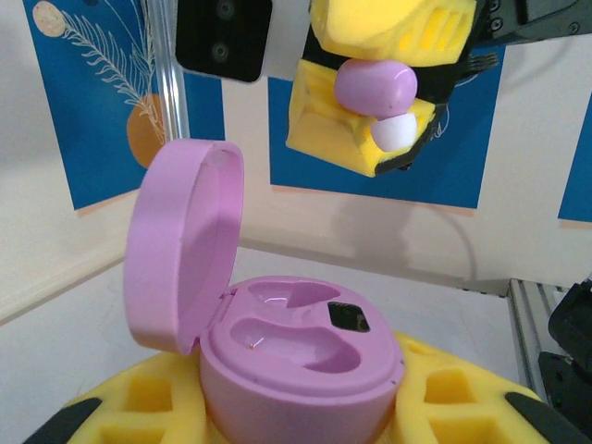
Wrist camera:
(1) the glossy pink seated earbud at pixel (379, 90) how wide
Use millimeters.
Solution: about 17 mm
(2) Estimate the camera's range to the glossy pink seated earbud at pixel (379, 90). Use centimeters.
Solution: about 8.8 cm
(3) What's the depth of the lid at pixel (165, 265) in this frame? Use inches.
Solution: about 2.2 in
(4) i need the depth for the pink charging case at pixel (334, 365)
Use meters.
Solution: about 0.068 m
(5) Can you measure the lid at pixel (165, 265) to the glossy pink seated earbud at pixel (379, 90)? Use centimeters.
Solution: about 6.4 cm
